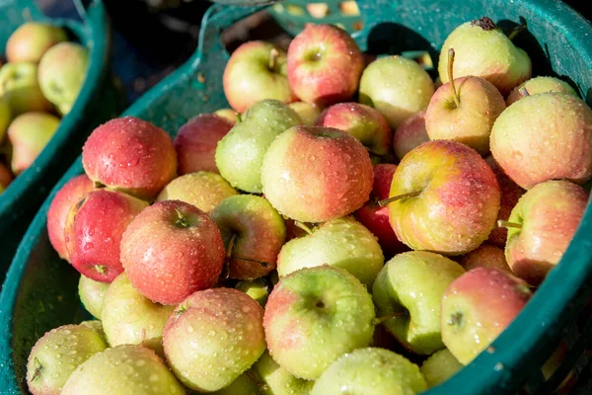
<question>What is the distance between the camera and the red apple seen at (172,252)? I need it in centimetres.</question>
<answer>Roughly 62.4 cm.</answer>
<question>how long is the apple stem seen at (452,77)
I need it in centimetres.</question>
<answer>Roughly 4.0 cm.</answer>
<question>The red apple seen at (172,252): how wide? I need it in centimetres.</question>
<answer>Roughly 6.8 cm.</answer>
